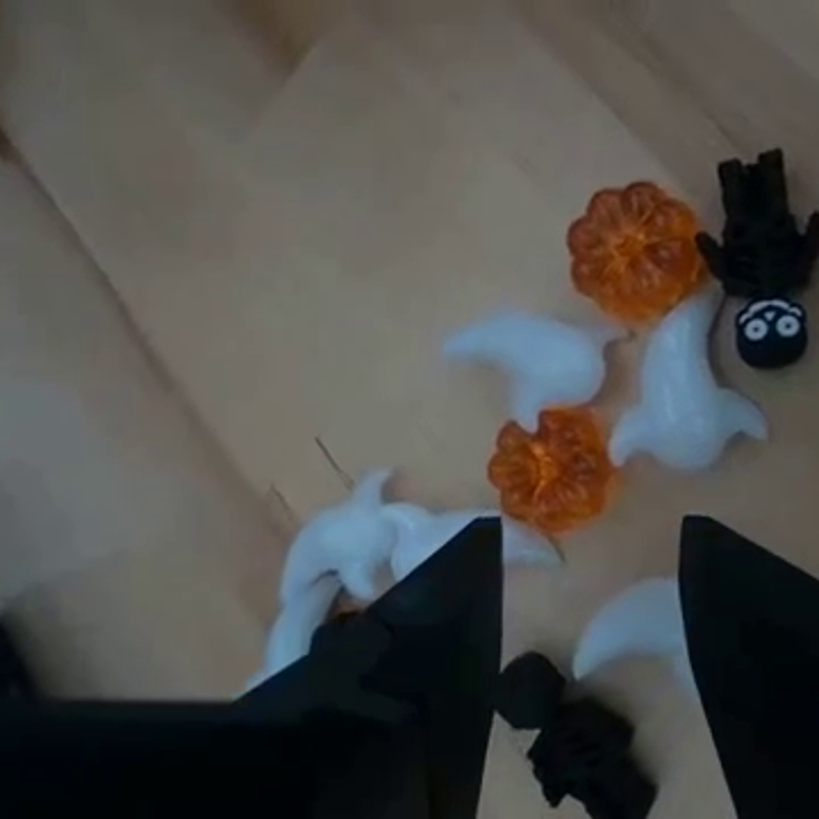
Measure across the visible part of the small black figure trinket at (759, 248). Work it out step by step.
Real size ≈ 3.3 cm
Opposite edges: (740, 353), (777, 151)
Size in the image = √((777 − 740)² + (353 − 151)²) = 205 px
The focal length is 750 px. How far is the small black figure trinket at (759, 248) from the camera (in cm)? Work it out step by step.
Distance = focal length × real size / size in the image = 750 × 3.3 / 205 = 12.1 cm
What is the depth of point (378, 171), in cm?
15.9
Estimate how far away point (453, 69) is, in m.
0.15
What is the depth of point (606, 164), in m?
0.14
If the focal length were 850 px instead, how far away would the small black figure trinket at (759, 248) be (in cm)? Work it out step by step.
Distance = focal length × real size / size in the image = 850 × 3.3 / 205 = 13.7 cm
